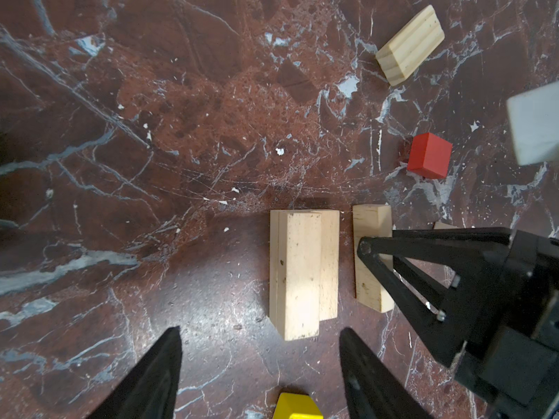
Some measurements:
### Report the depth value at the red cube at (429, 155). Measure in inches. Answer in JSON.
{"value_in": 8.3}

### Check which of the yellow cube at (298, 406) and the spot at (374, 96) is farther from the camera. Answer in JSON.
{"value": "spot at (374, 96)"}

### i need the depth for the pale wedge at (409, 45)
Measure in inches. Answer in JSON.
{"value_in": 7.7}

### Determine the distance from the red cube at (429, 155) to the pale wedge at (409, 45). Measure in inches. Answer in JSON.
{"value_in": 3.3}

### Estimate how far from the lens the spot at (222, 141) is. Measure in inches. Answer in JSON.
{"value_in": 6.1}

